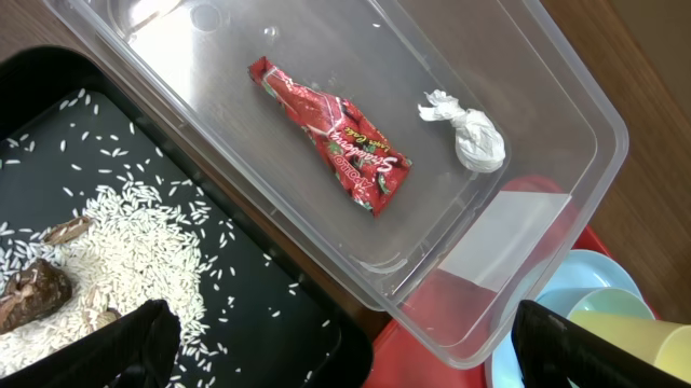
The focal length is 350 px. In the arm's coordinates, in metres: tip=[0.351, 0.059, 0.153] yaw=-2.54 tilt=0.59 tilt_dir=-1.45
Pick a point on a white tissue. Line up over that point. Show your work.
White tissue: pixel (481, 152)
Where the gripper would land: (276, 255)
Offset right in the image ~ 0.152 m
Offset up in the image ~ 0.079 m
Image right, in the arm's axes = (cos(yaw), sin(yaw)) = (cos(-2.54), sin(-2.54)) = (-0.824, -0.566)
Image up, in the arm's axes = (-sin(yaw), cos(yaw)) = (0.566, -0.824)
Move = offset right * image right + offset up * image up = 0.152 * (-0.824, -0.566) + 0.079 * (0.566, -0.824) = (-0.081, -0.151) m
Goal = tip + move = (0.351, 0.059) + (-0.081, -0.151) = (0.270, -0.092) m
Distance to move = sqrt((-0.081)**2 + (-0.151)**2) = 0.171 m
Lined up already (within 0.02 m)? 0.171 >= 0.02, so no
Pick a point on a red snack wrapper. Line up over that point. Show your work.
Red snack wrapper: pixel (370, 166)
Where the gripper would land: (276, 255)
Offset right in the image ~ 0.066 m
Offset up in the image ~ 0.065 m
Image right, in the arm's axes = (cos(yaw), sin(yaw)) = (cos(-2.54), sin(-2.54)) = (-0.824, -0.566)
Image up, in the arm's axes = (-sin(yaw), cos(yaw)) = (0.566, -0.824)
Move = offset right * image right + offset up * image up = 0.066 * (-0.824, -0.566) + 0.065 * (0.566, -0.824) = (-0.018, -0.091) m
Goal = tip + move = (0.351, 0.059) + (-0.018, -0.091) = (0.333, -0.032) m
Distance to move = sqrt((-0.018)**2 + (-0.091)**2) = 0.093 m
Lined up already (within 0.02 m)? 0.093 >= 0.02, so no
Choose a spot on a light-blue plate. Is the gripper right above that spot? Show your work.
Light-blue plate: pixel (588, 269)
Where the gripper would land: (276, 255)
Offset right in the image ~ 0.290 m
Offset up in the image ~ -0.021 m
Image right, in the arm's axes = (cos(yaw), sin(yaw)) = (cos(-2.54), sin(-2.54)) = (-0.824, -0.566)
Image up, in the arm's axes = (-sin(yaw), cos(yaw)) = (0.566, -0.824)
Move = offset right * image right + offset up * image up = 0.290 * (-0.824, -0.566) + (-0.021) * (0.566, -0.824) = (-0.251, -0.147) m
Goal = tip + move = (0.351, 0.059) + (-0.251, -0.147) = (0.100, -0.088) m
Distance to move = sqrt((-0.251)**2 + (-0.147)**2) = 0.291 m
Lined up (within 0.02 m)? 0.291 >= 0.02, so no
